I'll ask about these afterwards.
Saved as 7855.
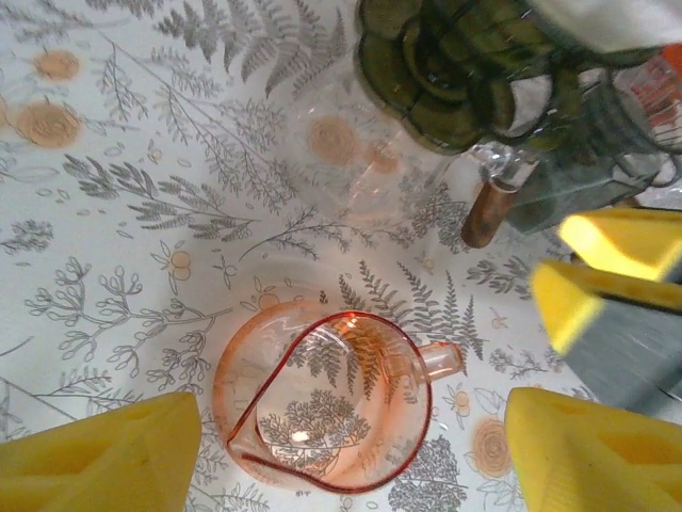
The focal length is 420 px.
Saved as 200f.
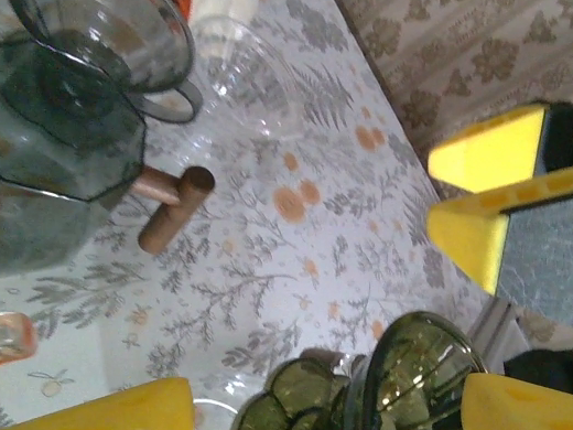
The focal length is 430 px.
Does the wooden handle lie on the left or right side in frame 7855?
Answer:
right
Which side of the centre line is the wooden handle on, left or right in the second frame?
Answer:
left
